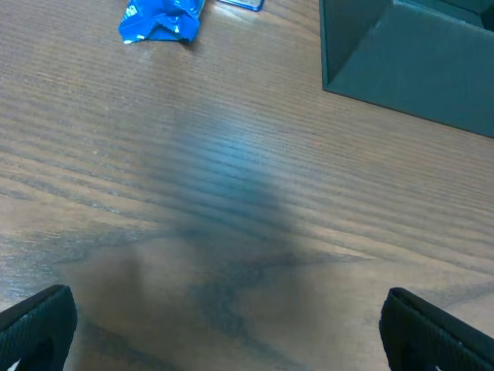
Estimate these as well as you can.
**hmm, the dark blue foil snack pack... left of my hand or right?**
left

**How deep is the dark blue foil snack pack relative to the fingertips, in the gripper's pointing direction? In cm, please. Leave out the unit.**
18.5

